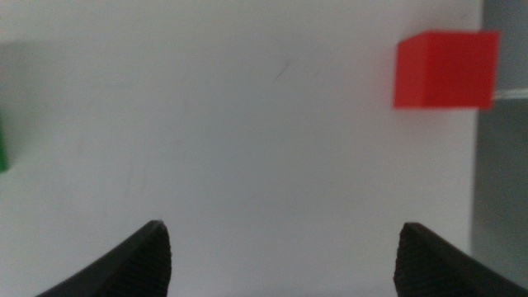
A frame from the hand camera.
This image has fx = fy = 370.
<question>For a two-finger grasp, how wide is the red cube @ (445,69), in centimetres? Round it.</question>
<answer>7 centimetres.</answer>
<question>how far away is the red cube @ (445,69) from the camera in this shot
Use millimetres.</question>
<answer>252 millimetres.</answer>
